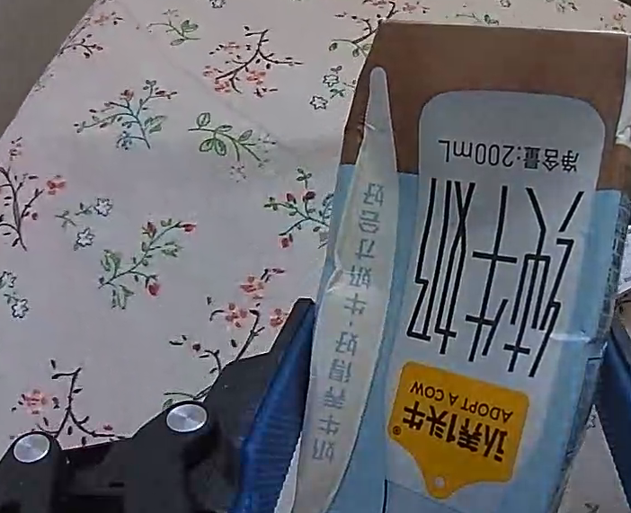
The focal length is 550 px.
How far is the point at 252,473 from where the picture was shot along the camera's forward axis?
7.8 cm

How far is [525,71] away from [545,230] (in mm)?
27

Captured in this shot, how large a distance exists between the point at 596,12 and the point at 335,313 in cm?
39.9

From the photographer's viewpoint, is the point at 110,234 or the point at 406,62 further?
the point at 110,234

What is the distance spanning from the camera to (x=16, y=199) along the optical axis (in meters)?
0.25

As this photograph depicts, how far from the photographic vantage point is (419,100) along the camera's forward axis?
9.5cm

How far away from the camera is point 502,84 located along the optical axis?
0.09m

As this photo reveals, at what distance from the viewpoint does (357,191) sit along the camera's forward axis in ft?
0.35

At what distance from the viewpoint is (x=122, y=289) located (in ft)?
0.80

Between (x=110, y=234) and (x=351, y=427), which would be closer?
(x=351, y=427)

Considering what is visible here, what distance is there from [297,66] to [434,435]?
258 mm

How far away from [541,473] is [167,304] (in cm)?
19.3

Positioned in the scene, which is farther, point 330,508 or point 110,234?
point 110,234

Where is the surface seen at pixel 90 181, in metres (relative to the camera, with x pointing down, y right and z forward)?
(-0.033, -0.115, 0.263)

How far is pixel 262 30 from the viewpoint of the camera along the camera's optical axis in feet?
1.04

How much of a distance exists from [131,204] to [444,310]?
20.6 centimetres

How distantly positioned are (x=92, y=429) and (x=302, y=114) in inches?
7.45

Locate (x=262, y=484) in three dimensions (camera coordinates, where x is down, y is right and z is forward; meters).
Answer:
(0.036, -0.010, 0.082)

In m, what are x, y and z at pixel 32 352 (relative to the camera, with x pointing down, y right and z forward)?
(0.046, -0.130, 0.225)

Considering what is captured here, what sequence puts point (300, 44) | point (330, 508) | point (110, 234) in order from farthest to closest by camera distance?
point (300, 44)
point (110, 234)
point (330, 508)

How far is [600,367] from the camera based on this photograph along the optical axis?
81 mm

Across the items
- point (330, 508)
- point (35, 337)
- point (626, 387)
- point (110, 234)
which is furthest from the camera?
point (110, 234)

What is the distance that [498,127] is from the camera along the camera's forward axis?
8.6cm
